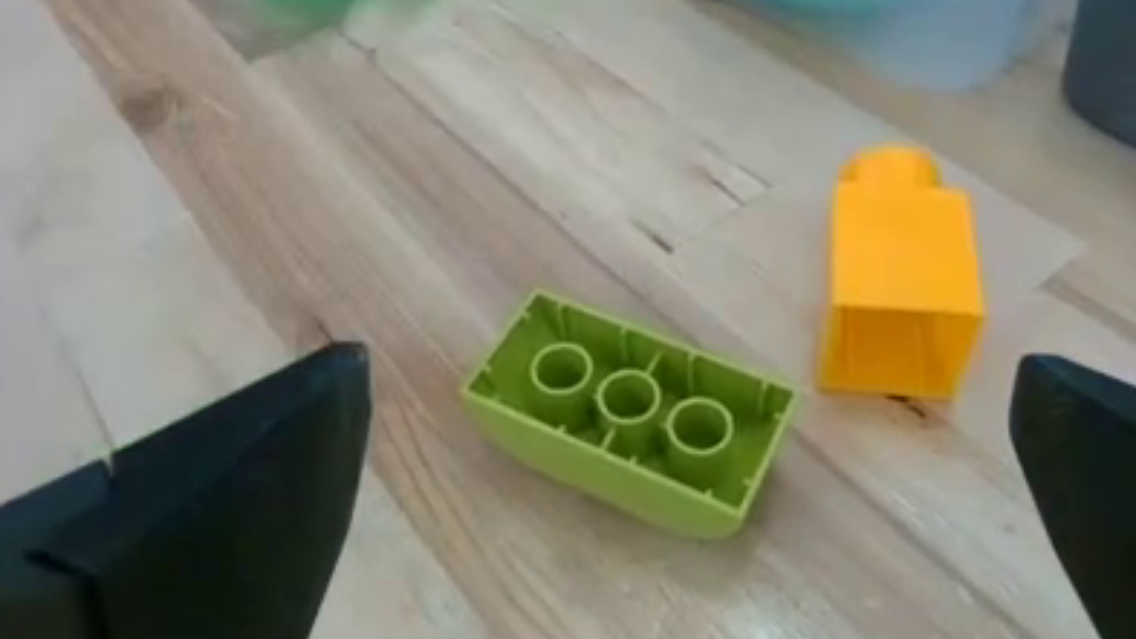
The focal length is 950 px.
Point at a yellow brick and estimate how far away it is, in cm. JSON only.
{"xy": [900, 276], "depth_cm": 20.2}
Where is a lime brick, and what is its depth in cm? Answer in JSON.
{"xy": [631, 406], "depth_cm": 20.1}
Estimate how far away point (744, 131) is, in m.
0.284
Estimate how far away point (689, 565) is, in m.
0.193
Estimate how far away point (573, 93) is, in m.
0.302
